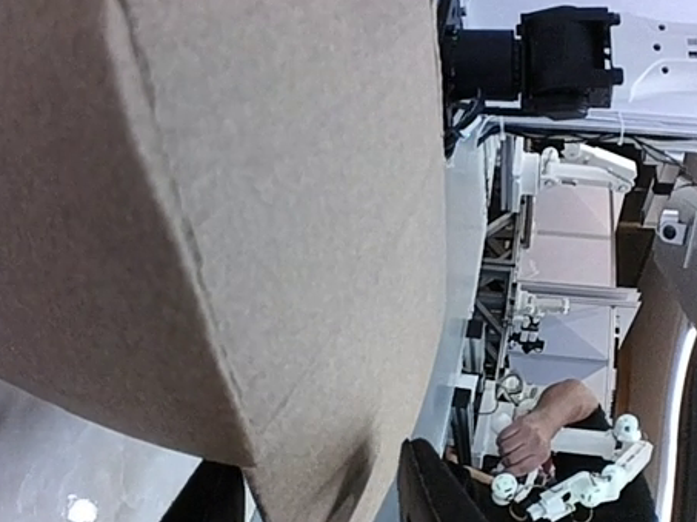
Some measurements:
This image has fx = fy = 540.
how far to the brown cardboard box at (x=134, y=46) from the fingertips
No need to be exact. ~3 inches
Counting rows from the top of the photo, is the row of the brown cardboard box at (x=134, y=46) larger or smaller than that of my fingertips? smaller
